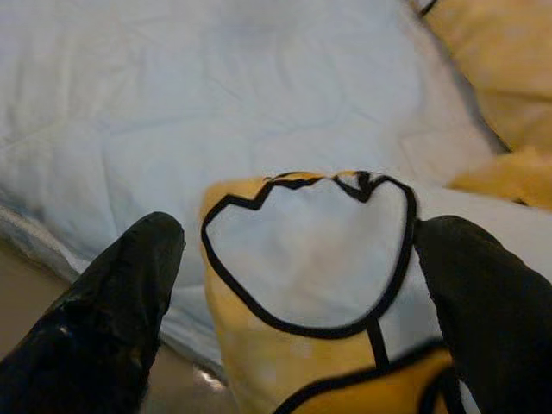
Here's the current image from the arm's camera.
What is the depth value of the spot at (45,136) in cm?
approx. 25.5 cm
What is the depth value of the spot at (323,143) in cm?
approx. 23.6 cm
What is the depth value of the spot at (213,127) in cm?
approx. 24.5 cm
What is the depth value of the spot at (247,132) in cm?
approx. 24.2 cm
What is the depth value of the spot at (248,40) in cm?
approx. 28.8 cm
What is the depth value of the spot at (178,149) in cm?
approx. 23.9 cm
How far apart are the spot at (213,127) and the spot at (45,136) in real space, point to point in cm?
approx. 12.8 cm
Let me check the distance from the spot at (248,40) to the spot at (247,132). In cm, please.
approx. 9.9 cm
